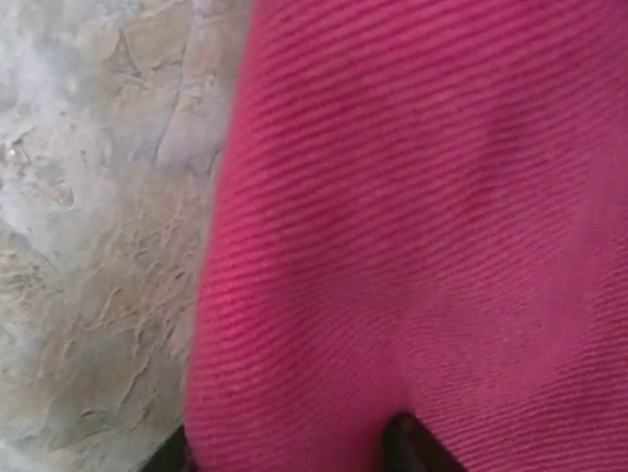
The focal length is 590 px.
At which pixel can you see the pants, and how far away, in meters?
(473, 206), 0.083 meters

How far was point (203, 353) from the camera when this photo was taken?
0.077 m

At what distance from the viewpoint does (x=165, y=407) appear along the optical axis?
9.3 cm

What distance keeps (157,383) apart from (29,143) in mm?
41

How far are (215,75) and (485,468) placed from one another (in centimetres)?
8.2

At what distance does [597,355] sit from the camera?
0.104 meters

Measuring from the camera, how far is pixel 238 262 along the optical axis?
75mm

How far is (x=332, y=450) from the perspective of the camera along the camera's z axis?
0.087 meters

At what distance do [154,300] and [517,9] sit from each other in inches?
2.50

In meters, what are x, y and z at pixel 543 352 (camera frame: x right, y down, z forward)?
(0.039, 0.020, 0.100)

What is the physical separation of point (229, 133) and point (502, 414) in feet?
0.223

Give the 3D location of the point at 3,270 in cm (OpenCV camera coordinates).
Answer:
(-4.2, 0.5, 7.6)

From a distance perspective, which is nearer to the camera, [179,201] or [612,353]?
[179,201]

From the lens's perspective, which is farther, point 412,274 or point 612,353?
point 612,353

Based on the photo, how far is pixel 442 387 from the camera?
9.6 cm

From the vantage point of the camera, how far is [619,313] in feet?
0.337

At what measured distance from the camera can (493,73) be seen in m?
0.077

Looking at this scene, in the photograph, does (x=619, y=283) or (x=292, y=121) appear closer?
(x=292, y=121)
